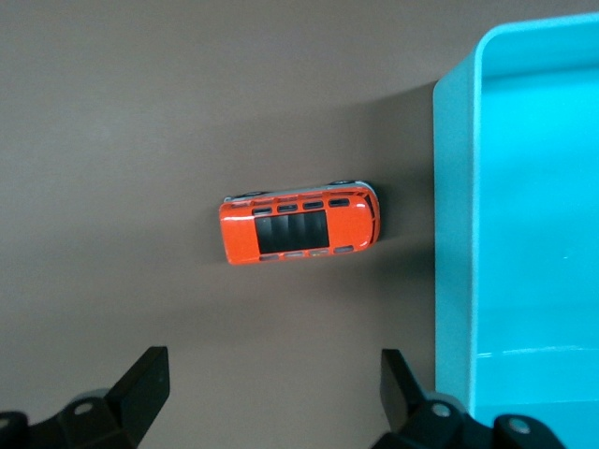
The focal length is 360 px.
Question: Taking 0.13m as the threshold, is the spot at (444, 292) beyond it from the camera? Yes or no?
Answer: yes

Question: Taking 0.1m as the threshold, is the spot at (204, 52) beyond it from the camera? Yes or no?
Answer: yes

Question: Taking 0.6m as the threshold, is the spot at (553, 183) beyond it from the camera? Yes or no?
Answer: no

